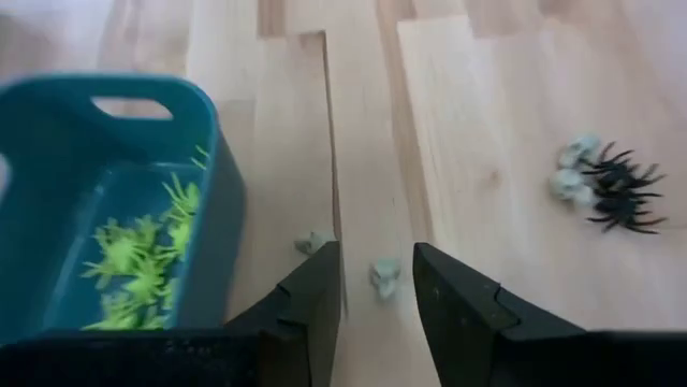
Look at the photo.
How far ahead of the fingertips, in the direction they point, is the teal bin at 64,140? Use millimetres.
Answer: 59 millimeters.
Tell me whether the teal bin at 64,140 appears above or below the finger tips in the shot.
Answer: Above.
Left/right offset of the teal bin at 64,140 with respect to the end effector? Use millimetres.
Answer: Left: 139 millimeters.
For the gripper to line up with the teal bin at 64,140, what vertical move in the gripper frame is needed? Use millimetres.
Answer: Up: 26 millimeters.
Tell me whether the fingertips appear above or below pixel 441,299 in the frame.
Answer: Above.
